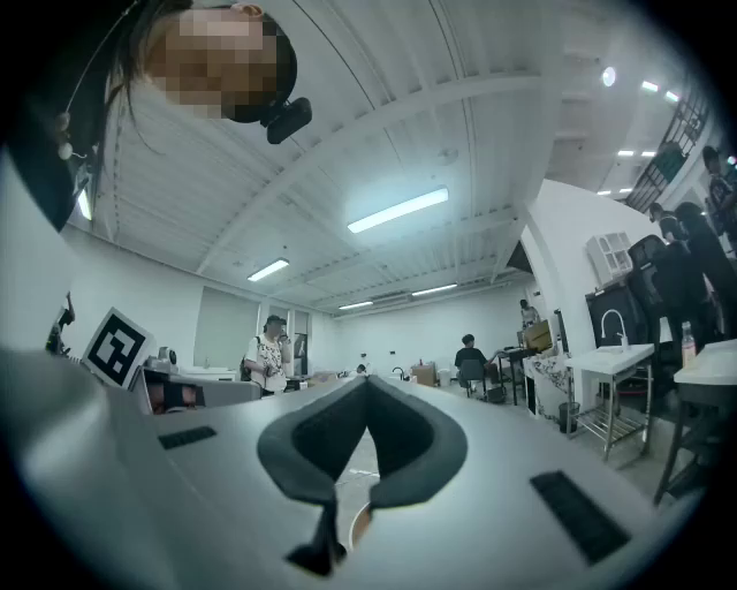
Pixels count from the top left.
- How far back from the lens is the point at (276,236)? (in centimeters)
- 234.3 cm
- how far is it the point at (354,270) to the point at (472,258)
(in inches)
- 101.9 in
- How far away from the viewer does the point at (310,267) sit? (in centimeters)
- 332.7 cm
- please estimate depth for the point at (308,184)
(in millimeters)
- 1633 mm
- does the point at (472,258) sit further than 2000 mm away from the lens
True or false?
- True
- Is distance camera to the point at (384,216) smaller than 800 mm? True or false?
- False
